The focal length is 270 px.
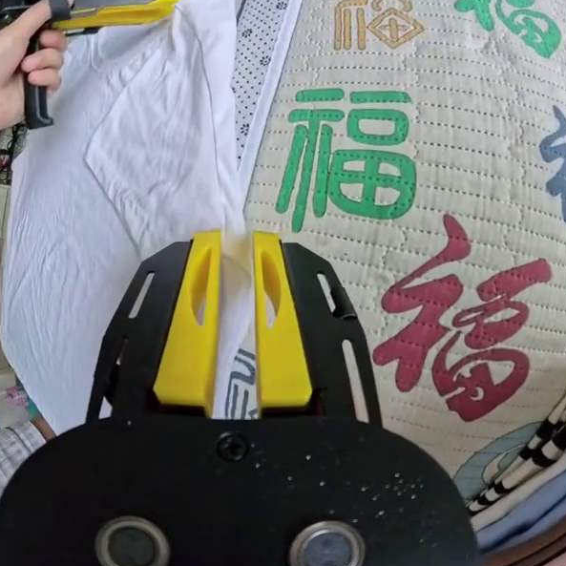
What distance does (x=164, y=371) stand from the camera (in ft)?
0.211

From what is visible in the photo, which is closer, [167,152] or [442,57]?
[442,57]

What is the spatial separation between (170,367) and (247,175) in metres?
0.165

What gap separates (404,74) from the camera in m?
0.147

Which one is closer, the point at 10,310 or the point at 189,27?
the point at 189,27

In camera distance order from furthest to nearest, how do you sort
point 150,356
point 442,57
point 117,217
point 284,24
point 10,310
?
point 10,310 → point 117,217 → point 284,24 → point 442,57 → point 150,356

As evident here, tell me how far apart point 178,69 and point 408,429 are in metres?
0.365

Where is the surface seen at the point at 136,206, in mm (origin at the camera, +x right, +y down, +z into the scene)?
(-137, -70, 222)

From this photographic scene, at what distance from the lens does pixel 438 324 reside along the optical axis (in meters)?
0.162

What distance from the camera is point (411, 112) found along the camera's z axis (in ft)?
0.493

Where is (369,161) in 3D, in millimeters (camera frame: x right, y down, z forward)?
(61, -79, 166)

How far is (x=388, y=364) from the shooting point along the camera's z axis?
0.176 metres

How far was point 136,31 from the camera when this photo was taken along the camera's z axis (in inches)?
8.11

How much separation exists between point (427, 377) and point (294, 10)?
1.020 feet

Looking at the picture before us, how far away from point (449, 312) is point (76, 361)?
400mm

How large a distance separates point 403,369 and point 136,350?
0.167 meters

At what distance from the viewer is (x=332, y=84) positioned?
0.545ft

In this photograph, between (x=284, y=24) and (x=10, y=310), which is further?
(x=10, y=310)

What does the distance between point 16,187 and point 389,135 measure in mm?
627

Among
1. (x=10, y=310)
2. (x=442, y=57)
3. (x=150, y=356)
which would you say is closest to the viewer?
(x=150, y=356)

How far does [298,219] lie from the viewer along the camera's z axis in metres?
0.187

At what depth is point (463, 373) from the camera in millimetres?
158

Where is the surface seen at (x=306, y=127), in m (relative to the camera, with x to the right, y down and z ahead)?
(0.021, -0.113, 0.178)
